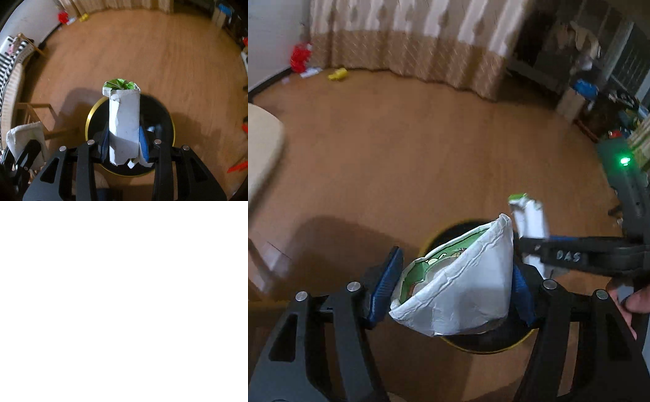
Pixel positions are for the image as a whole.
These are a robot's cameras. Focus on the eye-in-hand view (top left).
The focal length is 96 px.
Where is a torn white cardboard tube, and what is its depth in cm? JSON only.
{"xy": [124, 120], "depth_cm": 10.4}
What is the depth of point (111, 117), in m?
0.104
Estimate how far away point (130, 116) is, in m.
0.107
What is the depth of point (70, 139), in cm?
50.1
